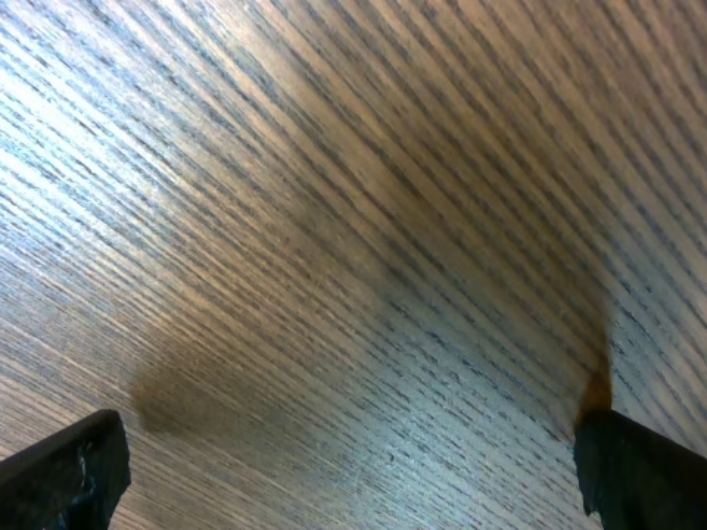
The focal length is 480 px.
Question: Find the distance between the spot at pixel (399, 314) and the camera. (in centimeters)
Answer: Roughly 8.7 centimeters

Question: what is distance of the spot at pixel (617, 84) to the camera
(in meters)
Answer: Roughly 0.067 meters

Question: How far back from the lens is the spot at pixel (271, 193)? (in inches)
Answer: Roughly 3.1 inches

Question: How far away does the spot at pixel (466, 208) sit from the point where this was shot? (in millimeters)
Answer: Roughly 77 millimeters

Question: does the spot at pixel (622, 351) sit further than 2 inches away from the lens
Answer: Yes

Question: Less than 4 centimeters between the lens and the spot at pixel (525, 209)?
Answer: No

